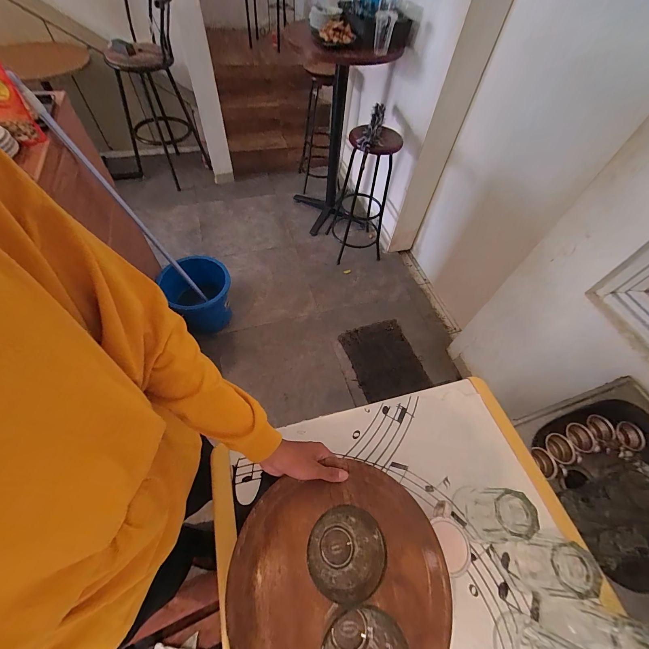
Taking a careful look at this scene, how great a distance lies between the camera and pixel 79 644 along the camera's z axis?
1.108ft

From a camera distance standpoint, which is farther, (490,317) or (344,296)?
(344,296)

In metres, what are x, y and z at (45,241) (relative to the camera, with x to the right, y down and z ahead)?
(-0.223, -0.066, 0.237)

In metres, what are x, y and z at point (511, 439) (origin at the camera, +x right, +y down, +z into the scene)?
(0.392, 0.240, 0.619)

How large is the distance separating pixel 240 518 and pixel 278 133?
2650 millimetres

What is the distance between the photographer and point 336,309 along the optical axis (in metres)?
1.826

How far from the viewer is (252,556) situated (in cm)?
41.7

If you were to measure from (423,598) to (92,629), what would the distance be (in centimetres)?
41.0

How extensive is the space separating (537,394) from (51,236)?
1.468 metres

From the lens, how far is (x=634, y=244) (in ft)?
2.592

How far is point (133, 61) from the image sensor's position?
6.358 feet

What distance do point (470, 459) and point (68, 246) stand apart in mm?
695

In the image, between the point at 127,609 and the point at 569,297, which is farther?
the point at 569,297

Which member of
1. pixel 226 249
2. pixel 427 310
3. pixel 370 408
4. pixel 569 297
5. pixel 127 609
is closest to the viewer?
pixel 127 609

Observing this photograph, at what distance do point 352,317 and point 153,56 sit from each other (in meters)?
2.126

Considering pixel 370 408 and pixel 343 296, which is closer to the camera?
pixel 370 408

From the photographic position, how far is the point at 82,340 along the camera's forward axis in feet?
0.823

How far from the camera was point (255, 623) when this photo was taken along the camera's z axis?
1.248 ft

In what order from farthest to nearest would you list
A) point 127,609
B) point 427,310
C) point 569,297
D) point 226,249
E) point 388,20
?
point 226,249, point 427,310, point 388,20, point 569,297, point 127,609

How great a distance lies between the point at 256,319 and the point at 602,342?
148.1cm

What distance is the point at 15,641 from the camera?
8.82 inches

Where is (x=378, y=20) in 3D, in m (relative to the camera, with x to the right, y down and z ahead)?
(0.231, -1.312, 1.275)

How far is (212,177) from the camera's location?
2464 millimetres
